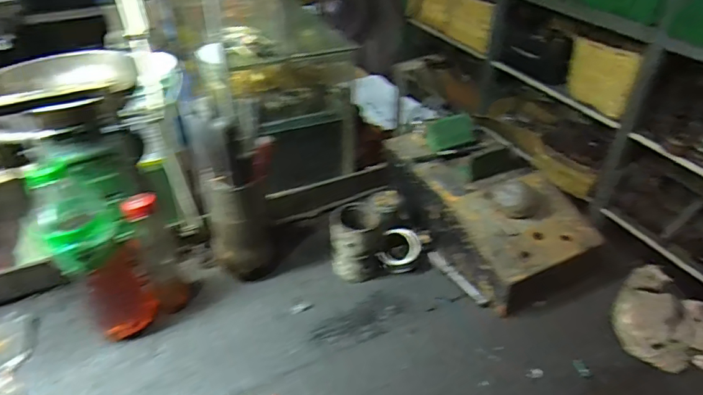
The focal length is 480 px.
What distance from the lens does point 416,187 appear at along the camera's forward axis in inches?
32.32

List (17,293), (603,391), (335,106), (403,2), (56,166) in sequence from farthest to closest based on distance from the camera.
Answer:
1. (403,2)
2. (335,106)
3. (17,293)
4. (603,391)
5. (56,166)

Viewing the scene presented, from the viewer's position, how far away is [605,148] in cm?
164.3

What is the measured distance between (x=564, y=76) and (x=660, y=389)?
1.319m

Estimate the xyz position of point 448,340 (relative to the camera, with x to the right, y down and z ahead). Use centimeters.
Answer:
(13.5, 20.0, 67.3)

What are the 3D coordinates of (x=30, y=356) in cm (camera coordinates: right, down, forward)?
(-43.8, 21.7, 65.8)

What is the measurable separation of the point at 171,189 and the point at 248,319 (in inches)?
8.81

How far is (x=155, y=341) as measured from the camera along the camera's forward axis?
0.675m

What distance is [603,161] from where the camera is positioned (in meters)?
1.703

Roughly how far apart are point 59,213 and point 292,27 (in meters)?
0.560

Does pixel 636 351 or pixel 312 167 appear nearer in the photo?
pixel 636 351

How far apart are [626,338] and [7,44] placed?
250.1 cm

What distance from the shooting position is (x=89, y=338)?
677 mm

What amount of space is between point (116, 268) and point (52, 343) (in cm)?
14.0

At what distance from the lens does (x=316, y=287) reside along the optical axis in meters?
0.747

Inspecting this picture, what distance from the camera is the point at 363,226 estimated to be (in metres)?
0.740

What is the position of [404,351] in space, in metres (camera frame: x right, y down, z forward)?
(0.071, 0.207, 0.647)

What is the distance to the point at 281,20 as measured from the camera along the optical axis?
0.930 meters

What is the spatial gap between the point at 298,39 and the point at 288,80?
0.120m

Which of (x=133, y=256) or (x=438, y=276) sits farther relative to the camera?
(x=438, y=276)

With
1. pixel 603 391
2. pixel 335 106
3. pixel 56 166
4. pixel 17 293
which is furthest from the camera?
pixel 335 106

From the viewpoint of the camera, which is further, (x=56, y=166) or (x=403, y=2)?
(x=403, y=2)

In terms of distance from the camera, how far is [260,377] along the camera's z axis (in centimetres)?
63.2
